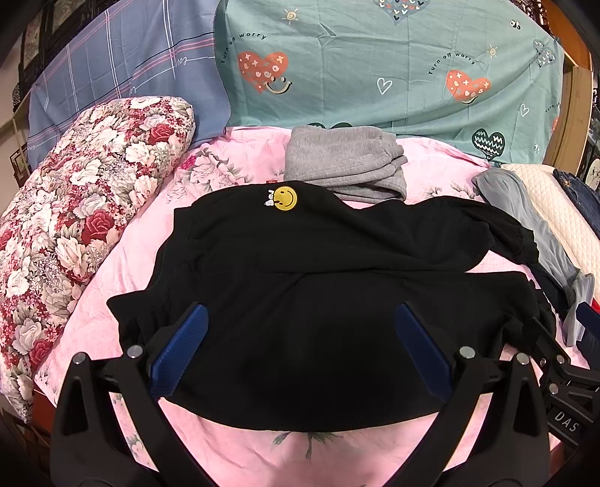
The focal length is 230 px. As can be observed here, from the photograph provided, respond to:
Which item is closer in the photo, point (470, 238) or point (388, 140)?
point (470, 238)

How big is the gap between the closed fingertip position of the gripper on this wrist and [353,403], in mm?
154

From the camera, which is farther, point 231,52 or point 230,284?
point 231,52

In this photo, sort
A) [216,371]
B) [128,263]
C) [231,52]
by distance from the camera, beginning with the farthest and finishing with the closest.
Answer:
[231,52]
[128,263]
[216,371]

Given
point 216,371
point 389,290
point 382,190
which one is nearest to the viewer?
point 216,371

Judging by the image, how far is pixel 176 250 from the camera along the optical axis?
0.33 meters

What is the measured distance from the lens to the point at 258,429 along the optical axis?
165 mm

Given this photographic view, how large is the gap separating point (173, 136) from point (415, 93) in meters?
0.65

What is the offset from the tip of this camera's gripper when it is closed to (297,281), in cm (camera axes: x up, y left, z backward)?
(-2.1, 0.2, -17.1)

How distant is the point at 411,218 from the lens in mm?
377

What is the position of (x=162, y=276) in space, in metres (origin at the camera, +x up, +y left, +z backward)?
(-0.056, 0.200, -0.294)

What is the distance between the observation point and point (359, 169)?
386mm

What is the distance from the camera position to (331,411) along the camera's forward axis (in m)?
0.18

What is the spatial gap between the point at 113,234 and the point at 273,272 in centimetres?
33.5

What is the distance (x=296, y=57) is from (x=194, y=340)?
65.3 cm

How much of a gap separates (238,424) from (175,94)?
79.4cm

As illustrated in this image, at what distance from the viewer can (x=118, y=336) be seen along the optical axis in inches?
8.83

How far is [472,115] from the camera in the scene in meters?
0.48

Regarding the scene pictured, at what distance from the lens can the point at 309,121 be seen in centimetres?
61.5

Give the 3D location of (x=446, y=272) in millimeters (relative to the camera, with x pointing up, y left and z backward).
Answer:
(-52, -226, -300)

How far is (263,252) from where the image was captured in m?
0.33

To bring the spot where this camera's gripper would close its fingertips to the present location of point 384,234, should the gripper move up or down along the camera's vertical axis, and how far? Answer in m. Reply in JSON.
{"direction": "up", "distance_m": 0.041}

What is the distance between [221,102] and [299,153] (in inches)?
12.84

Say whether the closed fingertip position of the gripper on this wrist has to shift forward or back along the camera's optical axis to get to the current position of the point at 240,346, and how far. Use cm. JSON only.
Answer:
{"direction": "forward", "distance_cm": 10.5}

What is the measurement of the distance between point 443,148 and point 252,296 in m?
0.63

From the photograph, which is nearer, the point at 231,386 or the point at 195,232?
the point at 231,386

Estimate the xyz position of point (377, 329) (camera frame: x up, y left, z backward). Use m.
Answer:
(-0.108, -0.094, -0.250)
